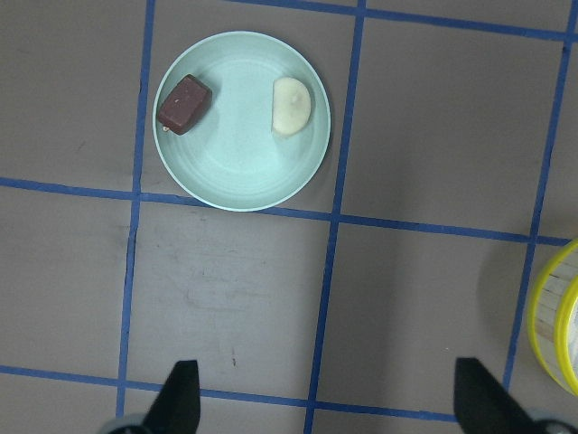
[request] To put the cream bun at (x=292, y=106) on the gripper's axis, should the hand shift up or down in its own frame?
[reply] up
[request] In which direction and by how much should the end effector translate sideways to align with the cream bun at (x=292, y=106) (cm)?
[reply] left by 1.2 centimetres
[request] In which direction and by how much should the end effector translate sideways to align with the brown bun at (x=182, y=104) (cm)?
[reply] left by 13.0 centimetres
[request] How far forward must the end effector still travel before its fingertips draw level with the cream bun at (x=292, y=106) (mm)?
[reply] approximately 311 millimetres
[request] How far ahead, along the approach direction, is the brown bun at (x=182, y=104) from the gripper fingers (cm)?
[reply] approximately 30.7 centimetres
